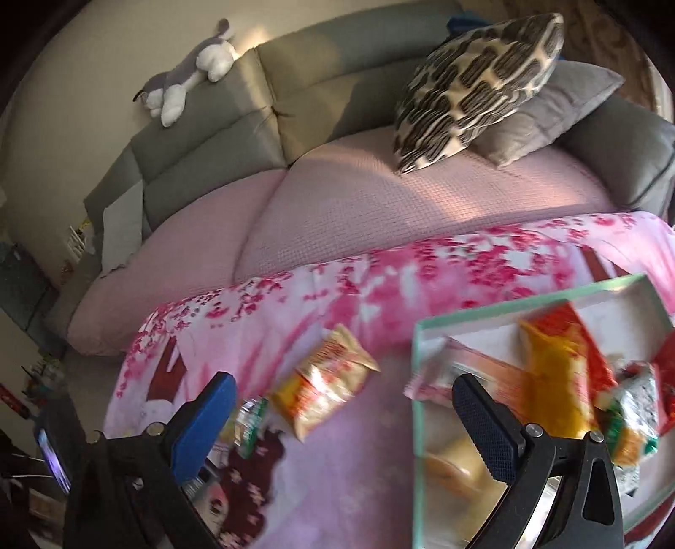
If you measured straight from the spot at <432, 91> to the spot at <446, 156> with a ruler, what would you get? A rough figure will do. 0.12m
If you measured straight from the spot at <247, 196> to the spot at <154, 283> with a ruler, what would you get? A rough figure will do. 0.36m
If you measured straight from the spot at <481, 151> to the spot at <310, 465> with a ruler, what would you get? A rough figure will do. 0.50m
